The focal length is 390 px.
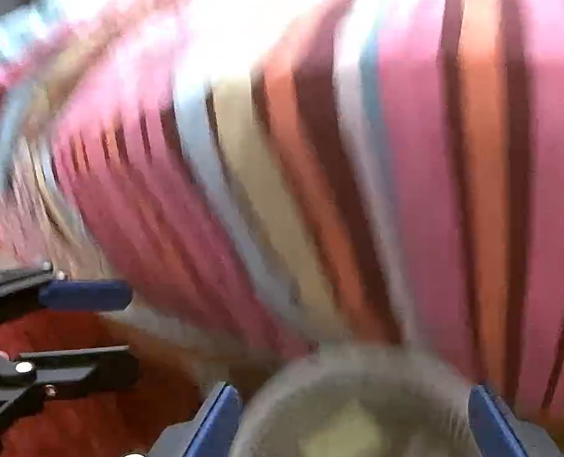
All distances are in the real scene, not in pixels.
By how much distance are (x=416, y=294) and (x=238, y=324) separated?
9.10 inches

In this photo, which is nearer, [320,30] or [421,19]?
[421,19]

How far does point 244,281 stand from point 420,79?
0.22m

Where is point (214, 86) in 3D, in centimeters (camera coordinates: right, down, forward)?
(-4.2, -8.4, 21.5)

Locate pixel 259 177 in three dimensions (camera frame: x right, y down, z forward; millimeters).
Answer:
(-14, -30, 228)

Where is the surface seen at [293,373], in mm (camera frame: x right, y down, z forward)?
(8, 137, 347)

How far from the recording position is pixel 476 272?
191 millimetres

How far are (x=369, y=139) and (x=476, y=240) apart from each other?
75 millimetres

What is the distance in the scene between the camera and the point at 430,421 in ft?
1.09

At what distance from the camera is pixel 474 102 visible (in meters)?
0.14

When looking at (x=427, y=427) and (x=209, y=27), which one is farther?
(x=427, y=427)

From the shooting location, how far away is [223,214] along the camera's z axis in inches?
10.57

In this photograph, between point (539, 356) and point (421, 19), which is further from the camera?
point (539, 356)

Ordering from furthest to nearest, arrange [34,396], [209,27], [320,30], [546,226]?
[209,27], [320,30], [546,226], [34,396]

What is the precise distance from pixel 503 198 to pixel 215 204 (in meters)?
0.18

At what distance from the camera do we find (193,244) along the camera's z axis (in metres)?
0.32

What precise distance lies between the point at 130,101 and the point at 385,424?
39.3 cm

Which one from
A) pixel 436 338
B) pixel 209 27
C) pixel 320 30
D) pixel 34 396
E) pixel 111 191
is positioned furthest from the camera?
pixel 111 191

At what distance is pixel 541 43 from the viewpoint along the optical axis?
0.381 feet

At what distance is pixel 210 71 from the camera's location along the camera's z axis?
0.737 feet

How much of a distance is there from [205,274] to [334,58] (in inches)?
9.21

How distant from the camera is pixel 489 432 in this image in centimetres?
7.9

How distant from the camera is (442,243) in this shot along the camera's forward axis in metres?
0.19
